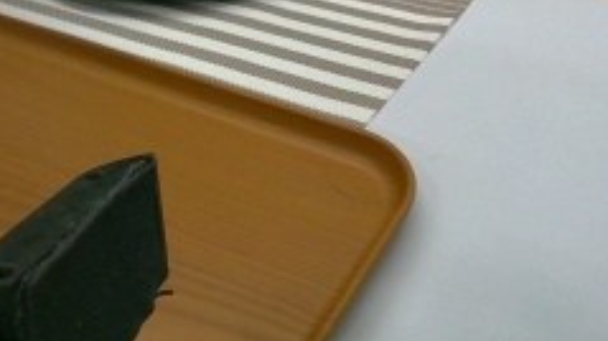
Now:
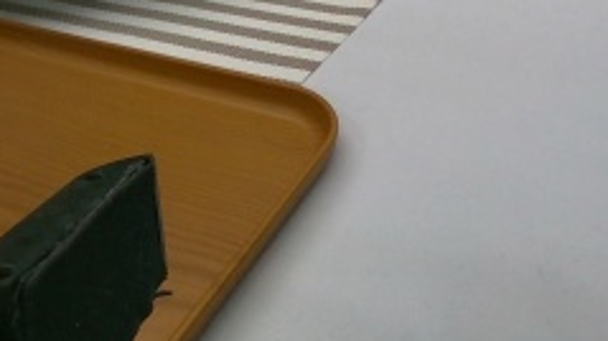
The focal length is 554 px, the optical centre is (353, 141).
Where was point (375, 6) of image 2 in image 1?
[438, 39]
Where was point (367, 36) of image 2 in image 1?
[433, 74]
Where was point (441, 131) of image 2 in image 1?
[518, 189]
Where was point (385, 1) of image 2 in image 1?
[448, 34]
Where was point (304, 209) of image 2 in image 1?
[378, 274]
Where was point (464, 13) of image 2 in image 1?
[532, 54]
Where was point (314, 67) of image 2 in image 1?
[379, 106]
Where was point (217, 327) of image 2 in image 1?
out of view
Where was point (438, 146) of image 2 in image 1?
[517, 208]
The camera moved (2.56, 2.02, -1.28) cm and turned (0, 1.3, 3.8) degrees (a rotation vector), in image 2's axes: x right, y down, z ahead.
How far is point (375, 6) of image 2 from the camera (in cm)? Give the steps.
In image 1: (438, 39)
Lens distortion: small
Without the rotation = (438, 39) rotated by (0, -1.3, -3.8) degrees = (418, 34)
Disparity in x = 418 − 375 = 43 px
Pixels from centre = 418 − 353 = 65 px
Depth = (focal length × move right − pixels from centre × move ahead) / disparity = (554 × 2.56 − 65 × (-1.28)) / 43 = (1418.24 − (-83.2)) / 43 = 1501.44 / 43 = 34.9 cm
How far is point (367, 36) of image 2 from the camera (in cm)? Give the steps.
In image 1: (433, 74)
Lens distortion: small
Without the rotation = (433, 74) rotated by (0, -1.3, -3.8) degrees = (416, 69)
Disparity in x = 416 − 367 = 49 px
Pixels from centre = 416 − 353 = 63 px
Depth = (focal length × move right − pixels from centre × move ahead) / disparity = (554 × 2.56 − 63 × (-1.28)) / 49 = (1418.24 − (-80.64)) / 49 = 1498.88 / 49 = 30.6 cm
